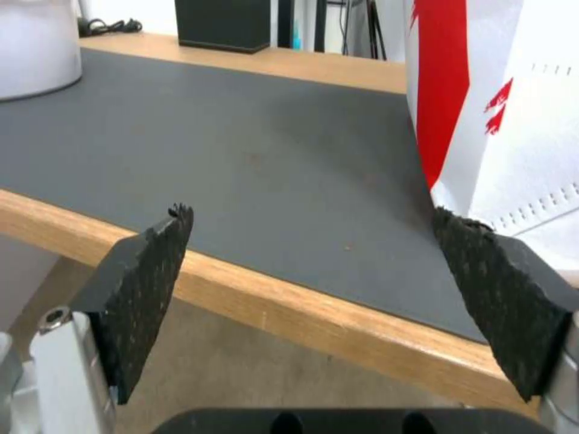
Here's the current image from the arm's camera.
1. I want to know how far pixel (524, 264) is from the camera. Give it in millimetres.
That's 88 mm.
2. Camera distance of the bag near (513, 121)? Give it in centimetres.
I'd say 17.8 cm.
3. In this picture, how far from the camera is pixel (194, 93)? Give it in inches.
Maybe 18.9 in.
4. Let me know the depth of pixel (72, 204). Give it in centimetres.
It's about 26.5 cm away.
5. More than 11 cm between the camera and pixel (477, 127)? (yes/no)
yes
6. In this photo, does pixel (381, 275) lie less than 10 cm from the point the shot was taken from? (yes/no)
no
